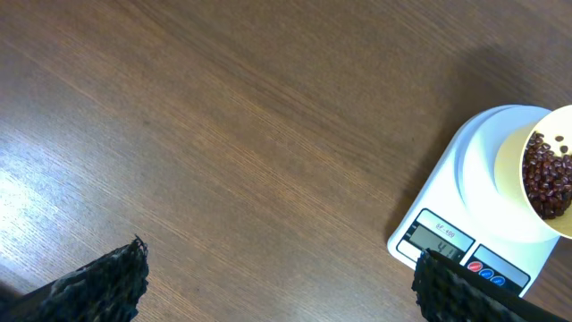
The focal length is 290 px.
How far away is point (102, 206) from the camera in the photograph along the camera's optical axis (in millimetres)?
307

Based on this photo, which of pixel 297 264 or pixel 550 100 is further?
pixel 550 100

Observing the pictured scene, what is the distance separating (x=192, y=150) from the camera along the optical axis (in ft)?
1.04

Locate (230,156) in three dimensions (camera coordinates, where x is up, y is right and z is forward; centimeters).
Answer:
(0.6, -6.2, 31.8)

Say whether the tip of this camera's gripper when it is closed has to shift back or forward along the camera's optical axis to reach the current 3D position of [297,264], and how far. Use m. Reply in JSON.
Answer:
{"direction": "forward", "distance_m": 0.222}

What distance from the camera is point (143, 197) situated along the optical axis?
310 millimetres

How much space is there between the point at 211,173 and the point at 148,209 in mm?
77

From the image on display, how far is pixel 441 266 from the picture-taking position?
86mm

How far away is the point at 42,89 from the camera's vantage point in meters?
0.31

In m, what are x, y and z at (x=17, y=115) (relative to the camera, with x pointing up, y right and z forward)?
(0.049, -0.286, 0.306)

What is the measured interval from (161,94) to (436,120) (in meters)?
0.31

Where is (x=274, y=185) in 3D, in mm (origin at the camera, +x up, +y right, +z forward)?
(-26, -13, 320)

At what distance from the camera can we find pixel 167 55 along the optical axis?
1.045 ft

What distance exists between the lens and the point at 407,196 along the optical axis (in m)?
0.33

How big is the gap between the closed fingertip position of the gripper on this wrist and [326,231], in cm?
23.4

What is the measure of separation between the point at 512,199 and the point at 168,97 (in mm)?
362

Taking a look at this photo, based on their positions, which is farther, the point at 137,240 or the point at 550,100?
the point at 550,100

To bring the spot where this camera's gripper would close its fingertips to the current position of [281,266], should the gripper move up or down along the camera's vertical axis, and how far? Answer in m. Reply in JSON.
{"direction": "down", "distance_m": 0.081}

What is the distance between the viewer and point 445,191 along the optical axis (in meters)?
0.31

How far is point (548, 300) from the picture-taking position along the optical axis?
1.091ft

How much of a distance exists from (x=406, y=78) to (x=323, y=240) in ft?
0.68

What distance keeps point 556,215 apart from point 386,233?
166mm

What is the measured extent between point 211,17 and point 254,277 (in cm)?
29.2

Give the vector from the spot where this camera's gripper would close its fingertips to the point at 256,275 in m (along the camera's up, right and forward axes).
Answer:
(-0.089, -0.031, 0.219)
